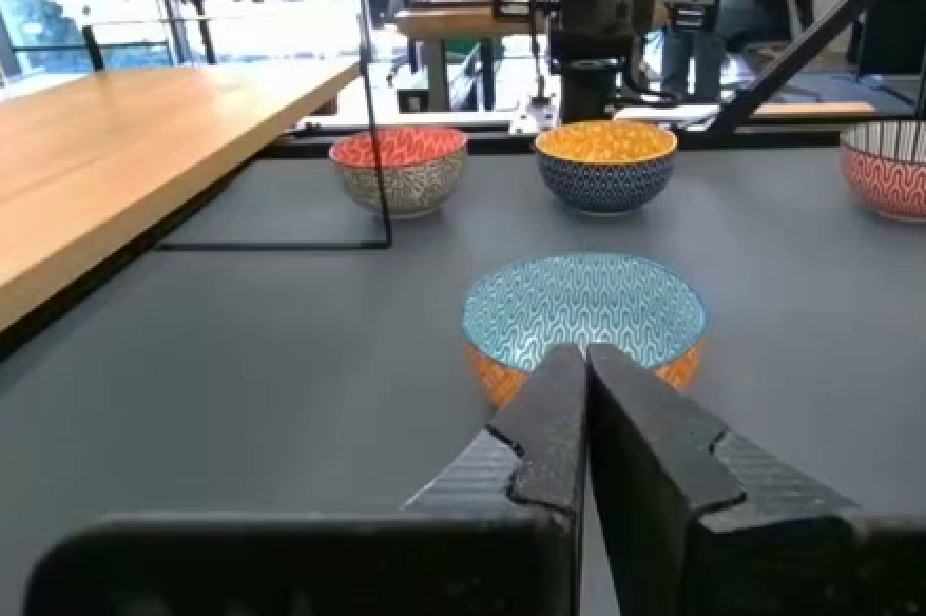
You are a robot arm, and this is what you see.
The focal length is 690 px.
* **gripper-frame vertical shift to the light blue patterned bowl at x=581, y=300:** 4.0 inches down.
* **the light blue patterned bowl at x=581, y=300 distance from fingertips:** 11.0 inches.
